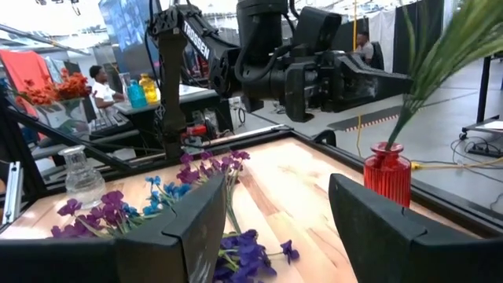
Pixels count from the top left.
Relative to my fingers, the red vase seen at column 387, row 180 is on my right.
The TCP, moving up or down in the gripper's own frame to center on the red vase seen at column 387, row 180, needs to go 8 centimeters down.
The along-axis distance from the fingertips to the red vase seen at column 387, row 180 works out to 16 centimeters.
